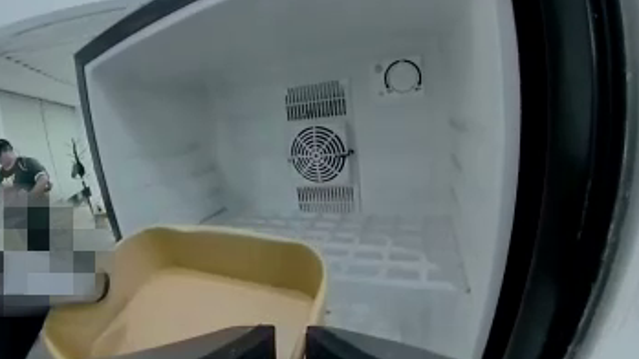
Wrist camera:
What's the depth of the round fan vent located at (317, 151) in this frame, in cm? 37.7 centimetres
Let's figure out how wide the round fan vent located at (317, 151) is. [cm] 7.9 centimetres
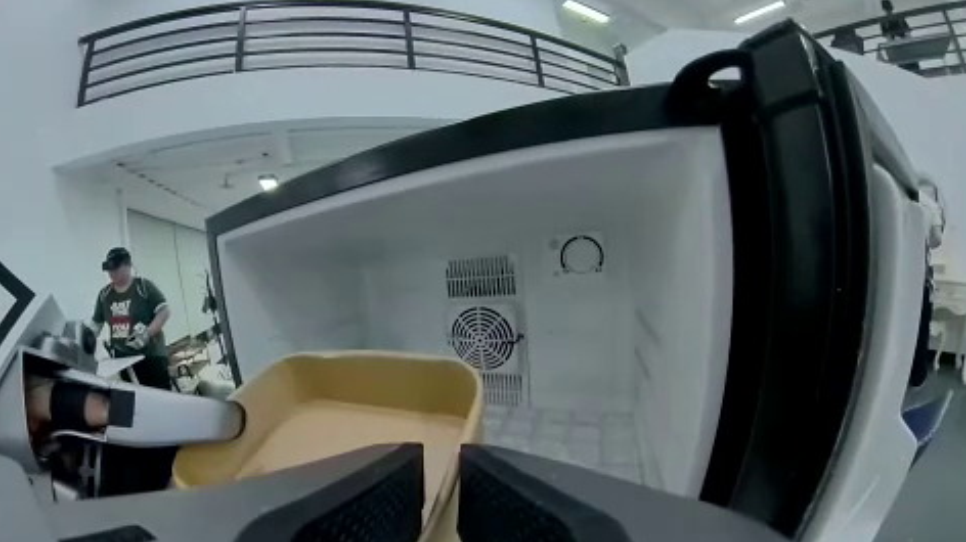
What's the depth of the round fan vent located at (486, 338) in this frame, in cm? 36.6 centimetres
